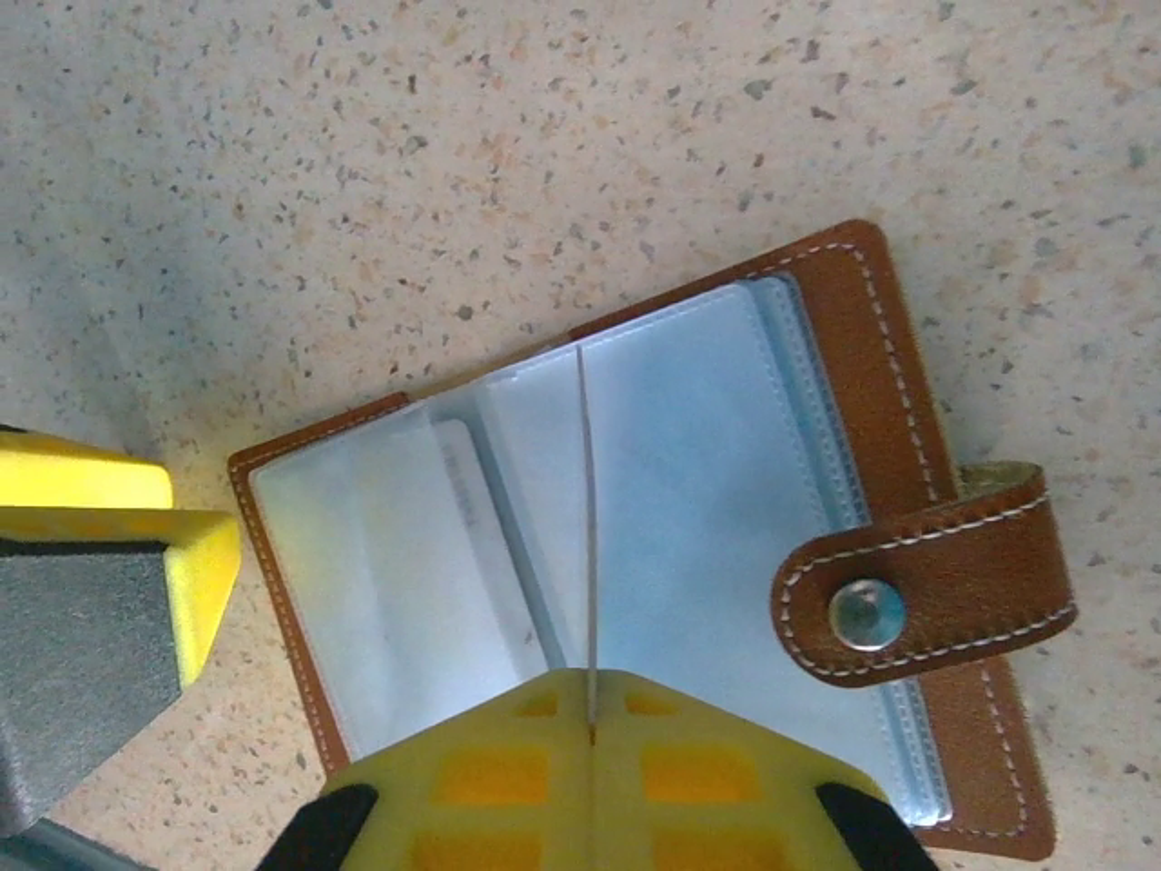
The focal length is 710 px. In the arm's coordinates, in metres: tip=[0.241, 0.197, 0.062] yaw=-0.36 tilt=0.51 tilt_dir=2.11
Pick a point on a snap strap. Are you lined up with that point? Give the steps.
Snap strap: at (917, 590)
Where the gripper would land: (681, 599)
Error right in the picture ≈ 0.038 m
Error up in the picture ≈ 0.011 m
Picture right, in the arm's axes = (cos(yaw), sin(yaw)) = (cos(-0.36), sin(-0.36)) = (0.936, -0.352)
Picture up, in the arm's axes = (-sin(yaw), cos(yaw)) = (0.352, 0.936)
Move = error right * picture right + error up * picture up = 0.038 * (0.936, -0.352) + 0.011 * (0.352, 0.936) = (0.039, -0.003) m
Goal = tip + move = (0.241, 0.197) + (0.039, -0.003) = (0.280, 0.194) m
Length of the move = sqrt(0.039^2 + (-0.003)^2) = 0.039 m
Lined up (within 0.02 m)? 0.039 >= 0.02, so no
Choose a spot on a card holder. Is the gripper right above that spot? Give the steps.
Card holder: at (851, 327)
Where the gripper would land: (681, 599)
Error right in the picture ≈ 0.027 m
Error up in the picture ≈ 0.048 m
Picture right, in the arm's axes = (cos(yaw), sin(yaw)) = (cos(-0.36), sin(-0.36)) = (0.936, -0.352)
Picture up, in the arm's axes = (-sin(yaw), cos(yaw)) = (0.352, 0.936)
Move = error right * picture right + error up * picture up = 0.027 * (0.936, -0.352) + 0.048 * (0.352, 0.936) = (0.042, 0.035) m
Goal = tip + move = (0.241, 0.197) + (0.042, 0.035) = (0.283, 0.232) m
Length of the move = sqrt(0.042^2 + 0.035^2) = 0.055 m
Lined up (within 0.02 m)? 0.055 >= 0.02, so no
